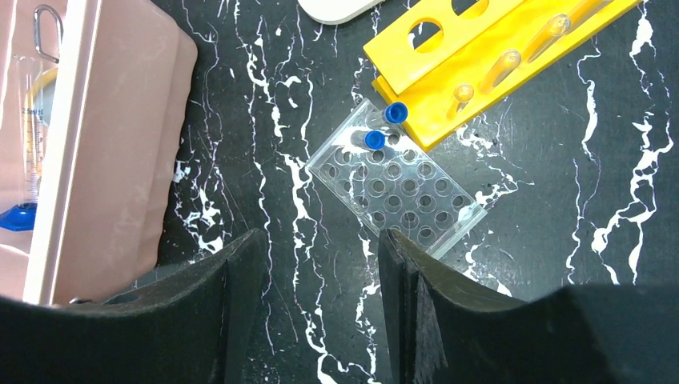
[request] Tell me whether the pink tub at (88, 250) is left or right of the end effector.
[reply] Easy: left.
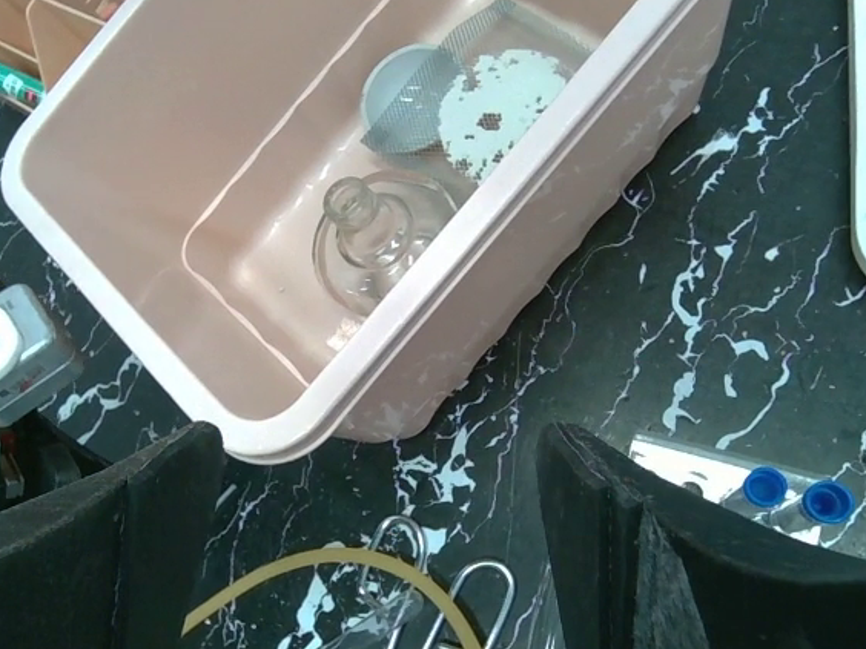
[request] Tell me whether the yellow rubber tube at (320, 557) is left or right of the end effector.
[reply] Easy: left.
